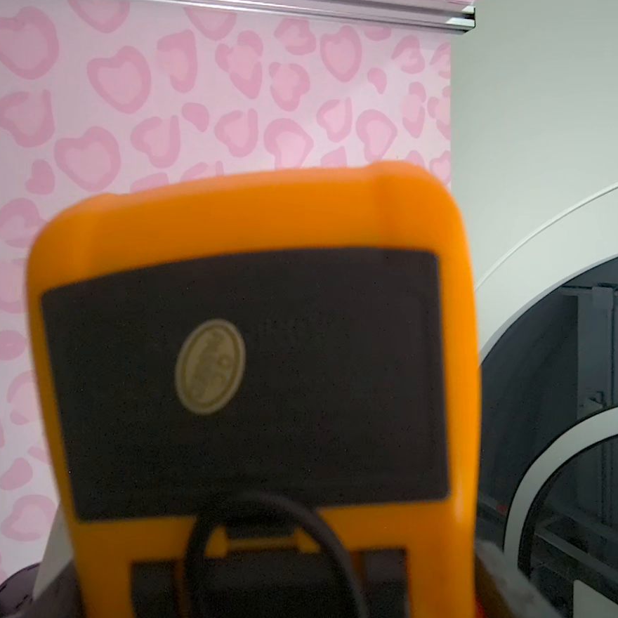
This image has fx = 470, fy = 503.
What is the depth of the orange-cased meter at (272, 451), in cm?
6.4
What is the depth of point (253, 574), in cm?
6.3
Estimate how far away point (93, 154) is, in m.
0.561
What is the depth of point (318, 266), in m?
0.062
